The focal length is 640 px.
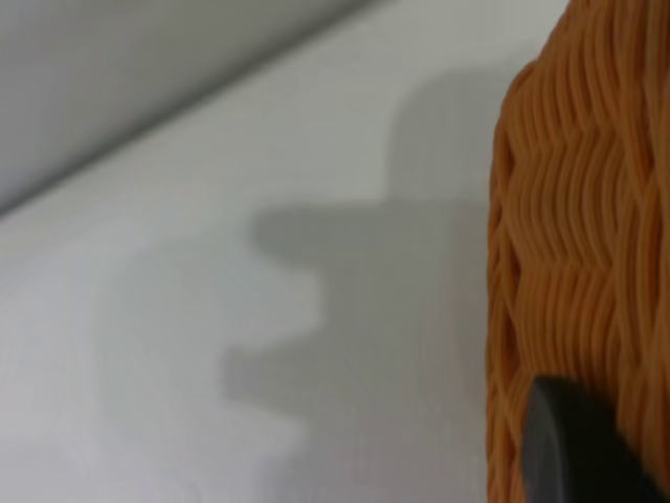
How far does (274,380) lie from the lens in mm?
330

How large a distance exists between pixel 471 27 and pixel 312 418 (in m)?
0.22

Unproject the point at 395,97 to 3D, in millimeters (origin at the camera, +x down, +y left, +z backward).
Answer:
(-86, -28, -341)

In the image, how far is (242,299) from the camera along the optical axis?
1.096 feet

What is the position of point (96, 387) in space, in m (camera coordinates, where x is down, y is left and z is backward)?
(0.066, 0.126, -0.333)

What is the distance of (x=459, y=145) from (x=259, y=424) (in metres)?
0.18

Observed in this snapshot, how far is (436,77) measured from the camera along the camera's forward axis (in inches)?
13.44

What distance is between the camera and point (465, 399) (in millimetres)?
326

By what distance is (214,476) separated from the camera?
328 millimetres

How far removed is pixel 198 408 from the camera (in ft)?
1.08

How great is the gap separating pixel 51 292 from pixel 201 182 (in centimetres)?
9.7

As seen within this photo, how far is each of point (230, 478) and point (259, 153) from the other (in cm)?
16.9

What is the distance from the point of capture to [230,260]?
0.34m

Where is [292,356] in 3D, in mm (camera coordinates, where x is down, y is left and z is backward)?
(50, 26, -331)

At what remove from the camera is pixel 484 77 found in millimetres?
340

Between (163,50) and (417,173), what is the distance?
0.14 m

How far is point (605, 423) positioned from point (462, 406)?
23.0 cm

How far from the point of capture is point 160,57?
30.5cm
